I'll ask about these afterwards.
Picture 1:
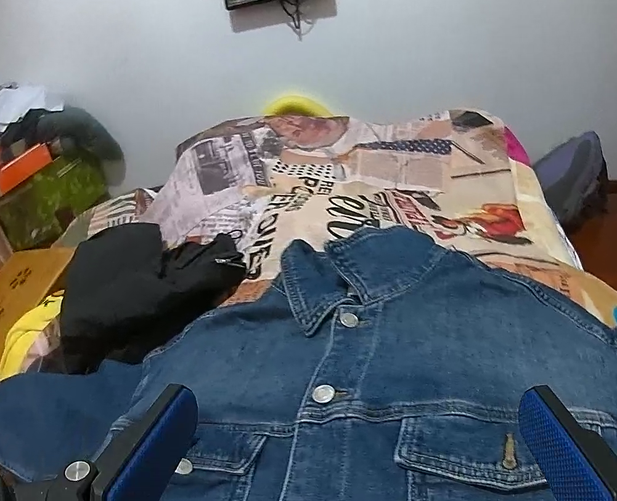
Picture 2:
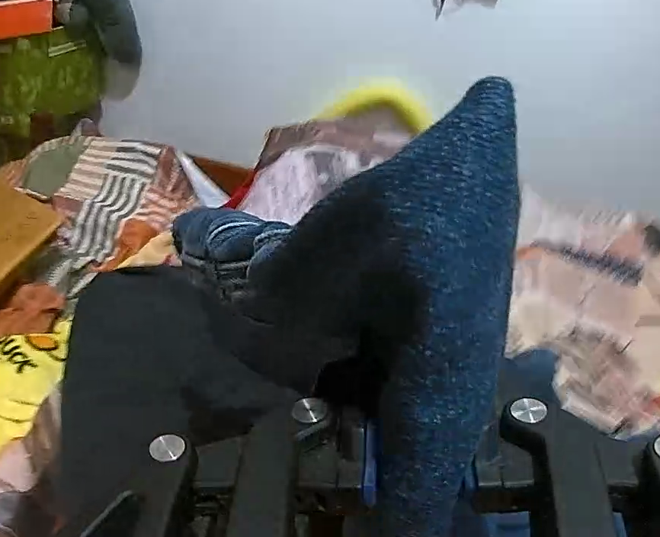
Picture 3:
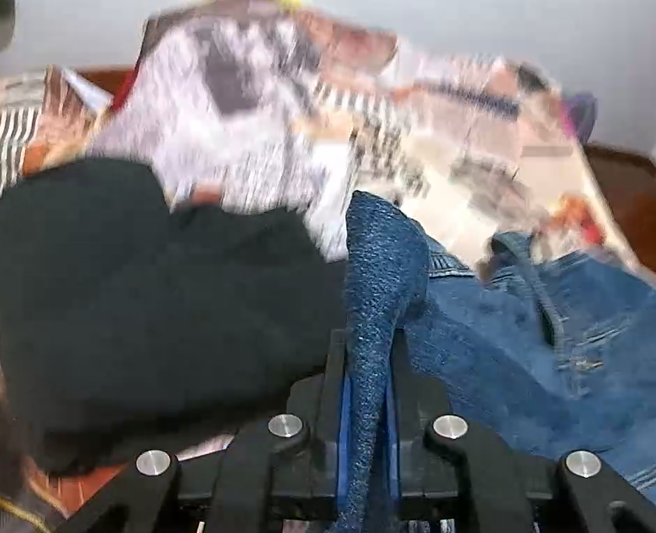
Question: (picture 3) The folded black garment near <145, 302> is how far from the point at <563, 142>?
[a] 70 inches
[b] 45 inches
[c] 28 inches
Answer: [c]

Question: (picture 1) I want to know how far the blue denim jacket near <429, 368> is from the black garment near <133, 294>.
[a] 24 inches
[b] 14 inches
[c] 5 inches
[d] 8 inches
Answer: [b]

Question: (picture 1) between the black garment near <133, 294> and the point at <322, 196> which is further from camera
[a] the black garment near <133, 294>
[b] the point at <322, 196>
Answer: [b]

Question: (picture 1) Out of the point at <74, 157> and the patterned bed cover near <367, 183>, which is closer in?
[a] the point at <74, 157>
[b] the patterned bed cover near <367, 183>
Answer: [b]

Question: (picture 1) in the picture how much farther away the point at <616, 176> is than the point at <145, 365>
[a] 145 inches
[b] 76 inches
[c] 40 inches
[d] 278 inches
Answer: [c]

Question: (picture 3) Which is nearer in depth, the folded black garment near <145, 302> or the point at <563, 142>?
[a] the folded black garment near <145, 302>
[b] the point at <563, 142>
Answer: [a]

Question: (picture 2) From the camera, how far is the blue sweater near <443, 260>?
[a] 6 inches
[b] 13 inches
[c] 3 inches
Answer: [c]

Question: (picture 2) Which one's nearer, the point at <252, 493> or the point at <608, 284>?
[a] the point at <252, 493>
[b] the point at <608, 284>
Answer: [a]

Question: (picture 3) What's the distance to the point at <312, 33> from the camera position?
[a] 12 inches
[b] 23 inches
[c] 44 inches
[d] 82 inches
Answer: [b]

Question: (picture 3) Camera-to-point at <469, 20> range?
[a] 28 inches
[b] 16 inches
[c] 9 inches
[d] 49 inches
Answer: [d]

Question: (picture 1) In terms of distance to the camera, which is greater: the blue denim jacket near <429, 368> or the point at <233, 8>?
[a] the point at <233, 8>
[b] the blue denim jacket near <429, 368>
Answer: [a]

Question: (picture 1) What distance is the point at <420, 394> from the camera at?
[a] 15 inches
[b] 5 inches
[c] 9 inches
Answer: [c]

